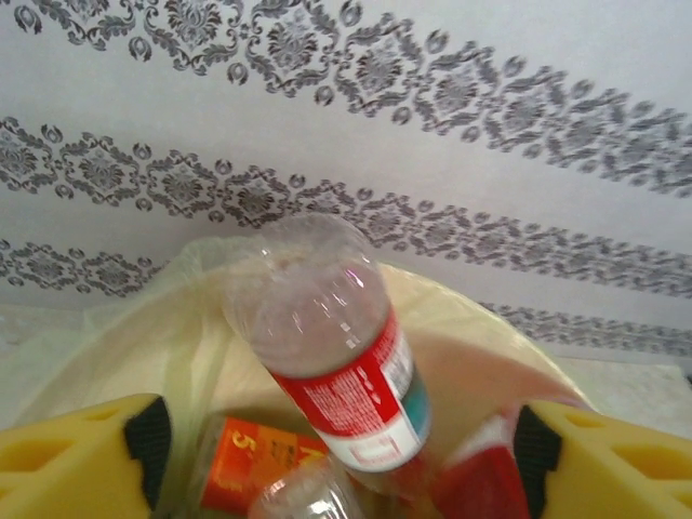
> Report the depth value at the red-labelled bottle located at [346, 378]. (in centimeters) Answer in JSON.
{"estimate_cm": 16.6}
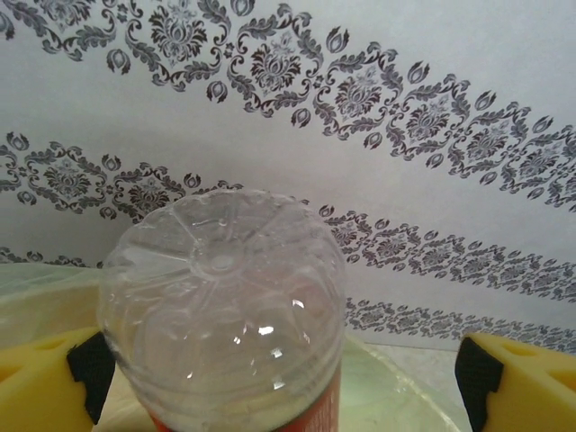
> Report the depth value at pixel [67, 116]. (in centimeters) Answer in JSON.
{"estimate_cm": 23.1}
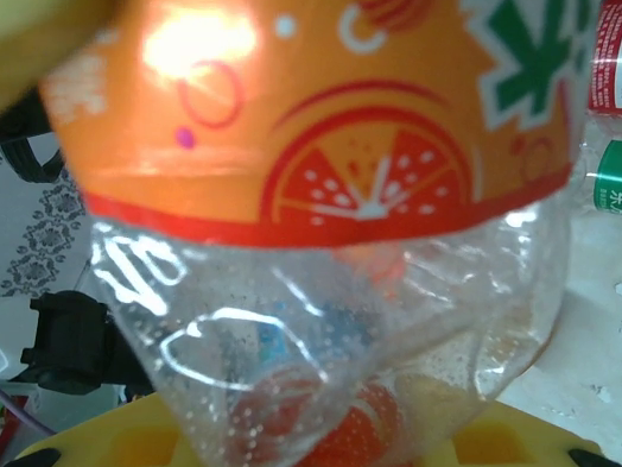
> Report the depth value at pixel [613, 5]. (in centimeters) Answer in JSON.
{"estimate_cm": 22.3}
